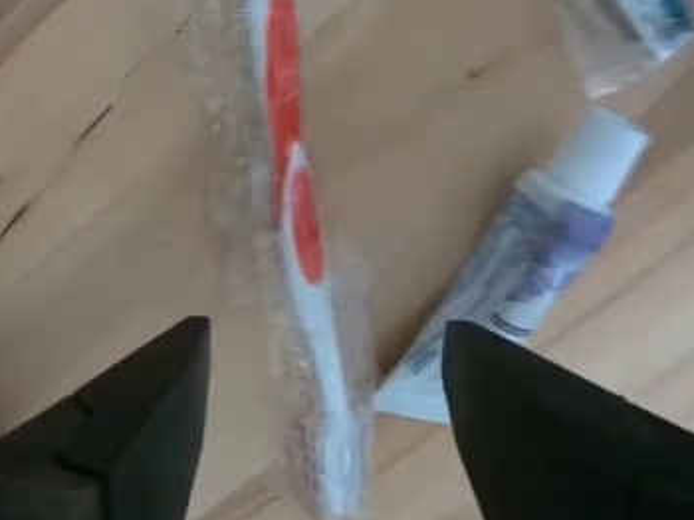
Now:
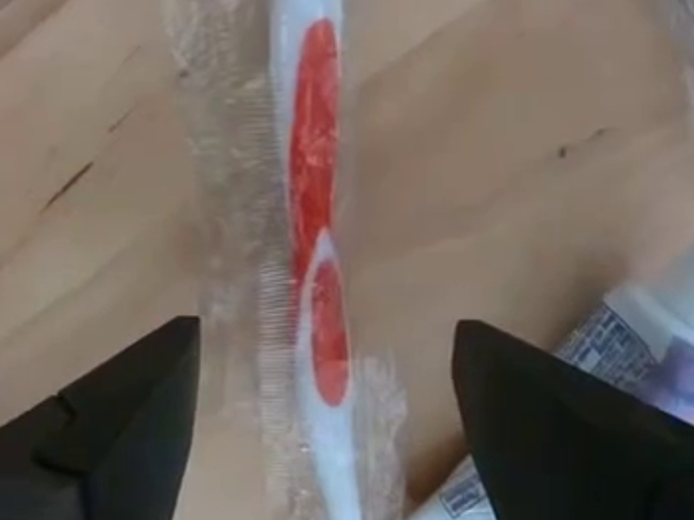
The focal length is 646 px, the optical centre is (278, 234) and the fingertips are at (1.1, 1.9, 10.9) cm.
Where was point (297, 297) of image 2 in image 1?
[280, 192]
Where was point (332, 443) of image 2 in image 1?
[316, 314]
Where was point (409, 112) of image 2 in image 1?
[353, 50]
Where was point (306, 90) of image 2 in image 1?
[276, 31]
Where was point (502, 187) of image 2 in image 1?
[431, 103]
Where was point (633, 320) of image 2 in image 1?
[535, 195]
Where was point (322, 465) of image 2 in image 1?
[309, 332]
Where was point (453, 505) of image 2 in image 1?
[414, 362]
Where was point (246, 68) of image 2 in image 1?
[230, 17]
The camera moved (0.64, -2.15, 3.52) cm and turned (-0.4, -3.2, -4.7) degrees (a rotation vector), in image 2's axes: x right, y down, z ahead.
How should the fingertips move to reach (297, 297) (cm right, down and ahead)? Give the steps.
In image 1: (280, 192)
Lens distortion: small
Corrected for the turn = (280, 192) rotated by (0.4, 3.2, 4.7) degrees = (320, 189)
Shift in y = 189 - 297 = -108 px
Pixels from centre = 189 - 234 = -45 px
Depth = (focal length · move down - pixels from centre · move ahead) / shift = (646 · (-2.15) - (-45) · 3.52) / (-108) = (-1388.9 - (-158.4)) / (-108) = -1230.5 / (-108) = 11.4 cm
Right of the camera = (x - centre x) · depth / focal length = (297 - 278) · 11.4 / 646 = 0.3 cm
Down from the camera = (y - centre y) · depth / focal length = (297 - 234) · 11.4 / 646 = 1.1 cm
Offset = (right, down, depth) - fingertips = (0.3, 1.1, 11.4) - (1.1, 1.9, 10.9) = (-0.8, -0.8, 0.5) cm
Between the fingers? maybe
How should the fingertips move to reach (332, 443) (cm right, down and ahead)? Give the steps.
In image 1: (316, 314)
Lens distortion: small
Corrected for the turn = (316, 314) rotated by (0.4, 3.2, 4.7) degrees = (346, 314)
Shift in y = 314 - 443 = -129 px
Pixels from centre = 314 - 234 = 80 px
Depth = (focal length · move down - pixels from centre · move ahead) / shift = (646 · (-2.15) - 80 · 3.52) / (-129) = (-1388.9 - 281.6) / (-129) = -1670.5 / (-129) = 12.9 cm
Right of the camera = (x - centre x) · depth / focal length = (332 - 278) · 12.9 / 646 = 1.1 cm
Down from the camera = (y - centre y) · depth / focal length = (443 - 234) · 12.9 / 646 = 4.2 cm
Offset = (right, down, depth) - fingertips = (1.1, 4.2, 12.9) - (1.1, 1.9, 10.9) = (0.0, 2.3, 2.0) cm
Between the fingers? no
